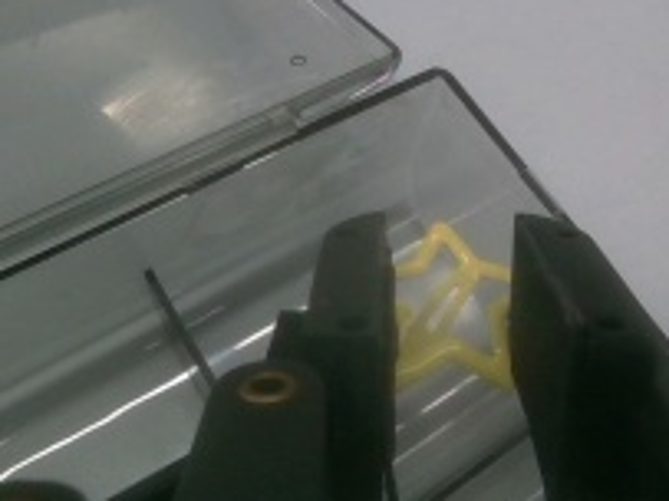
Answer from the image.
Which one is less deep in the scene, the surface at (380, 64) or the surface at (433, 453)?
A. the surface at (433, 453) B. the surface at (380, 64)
A
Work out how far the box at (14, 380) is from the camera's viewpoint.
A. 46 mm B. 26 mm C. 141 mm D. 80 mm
C
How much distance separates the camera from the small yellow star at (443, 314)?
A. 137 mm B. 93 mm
A
